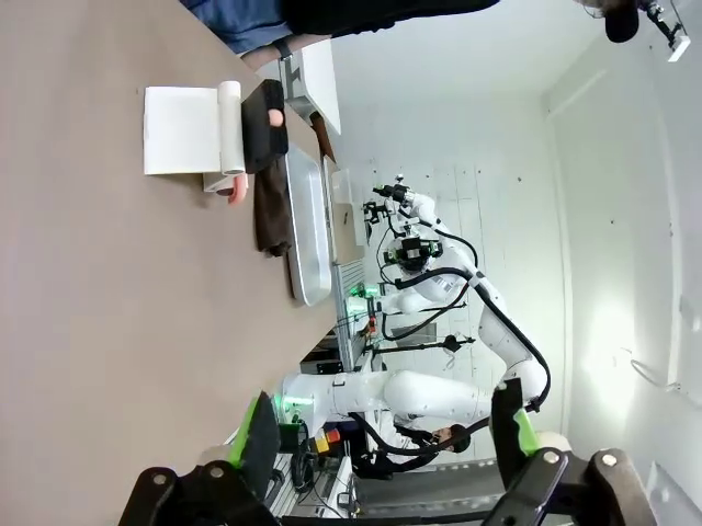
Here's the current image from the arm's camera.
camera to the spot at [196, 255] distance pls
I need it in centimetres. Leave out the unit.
47.2
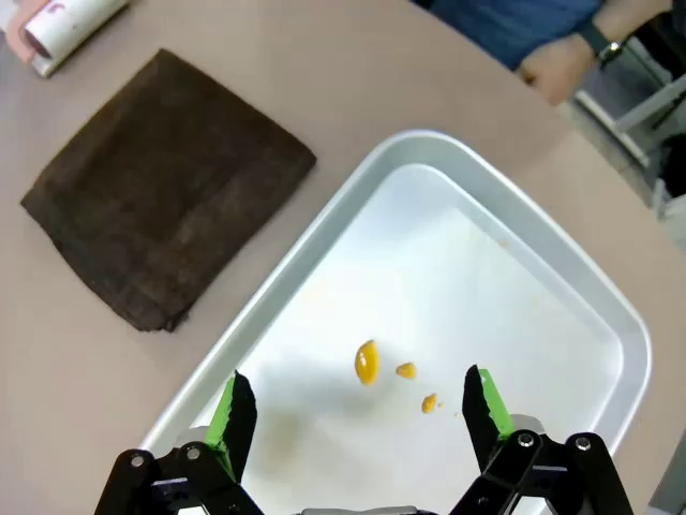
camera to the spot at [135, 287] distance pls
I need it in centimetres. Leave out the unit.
22.3
